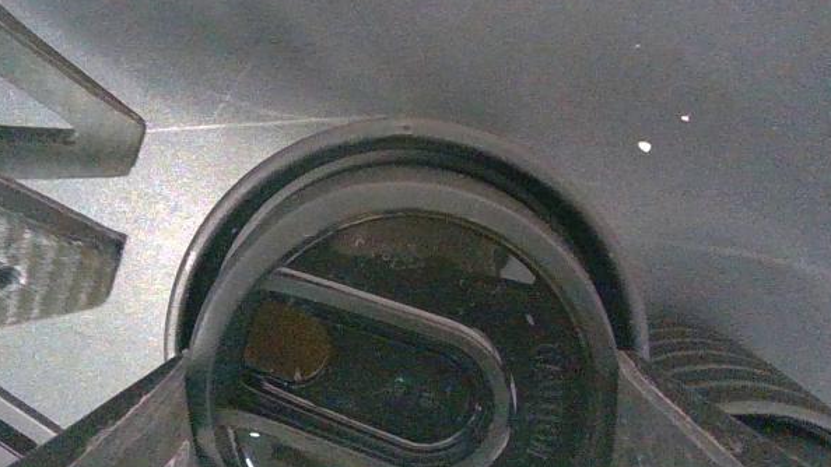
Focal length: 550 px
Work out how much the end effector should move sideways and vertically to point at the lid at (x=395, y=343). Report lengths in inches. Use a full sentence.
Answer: To point right at the lid at (x=395, y=343), I need to shift 0.1 inches left and 0.5 inches up.
